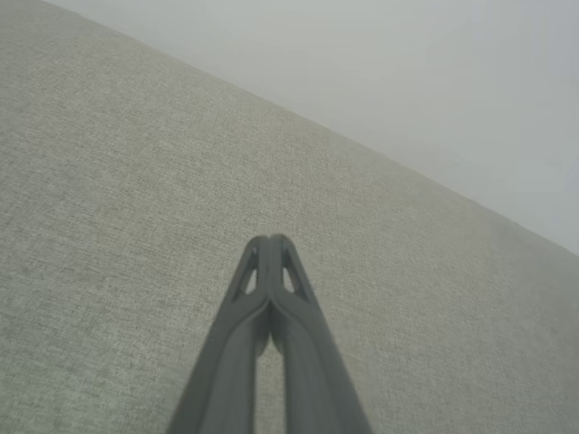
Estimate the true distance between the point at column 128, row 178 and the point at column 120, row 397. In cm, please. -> 13.5
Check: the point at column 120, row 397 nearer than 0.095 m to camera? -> No
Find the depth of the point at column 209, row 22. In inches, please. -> 22.1
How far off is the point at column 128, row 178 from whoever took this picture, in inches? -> 9.2
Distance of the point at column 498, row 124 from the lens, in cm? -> 63.8
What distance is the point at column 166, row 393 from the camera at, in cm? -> 16.1
